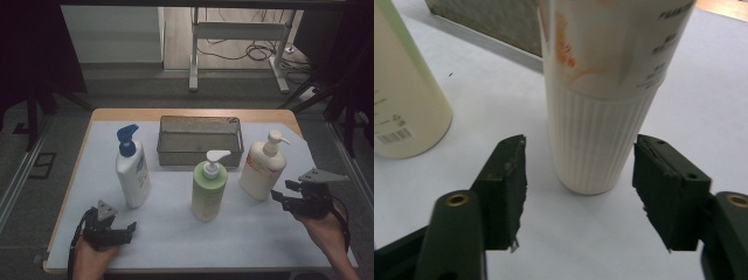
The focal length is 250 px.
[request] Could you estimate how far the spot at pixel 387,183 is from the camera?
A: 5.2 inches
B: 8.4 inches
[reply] B
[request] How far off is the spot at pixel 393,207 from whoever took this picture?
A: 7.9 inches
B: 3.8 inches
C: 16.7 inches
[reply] A
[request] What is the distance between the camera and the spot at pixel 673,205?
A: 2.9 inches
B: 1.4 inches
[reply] A
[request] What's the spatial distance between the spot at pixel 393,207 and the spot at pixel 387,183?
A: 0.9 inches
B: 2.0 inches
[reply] A
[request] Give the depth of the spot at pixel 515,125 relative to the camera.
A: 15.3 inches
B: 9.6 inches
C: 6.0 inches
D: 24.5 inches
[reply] B
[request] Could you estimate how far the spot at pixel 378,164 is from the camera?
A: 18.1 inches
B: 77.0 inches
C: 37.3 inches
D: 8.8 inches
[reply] D
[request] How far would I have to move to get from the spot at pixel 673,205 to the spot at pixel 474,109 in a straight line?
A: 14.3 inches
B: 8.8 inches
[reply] B
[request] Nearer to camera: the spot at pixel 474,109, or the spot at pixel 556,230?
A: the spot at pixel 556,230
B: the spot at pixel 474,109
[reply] A
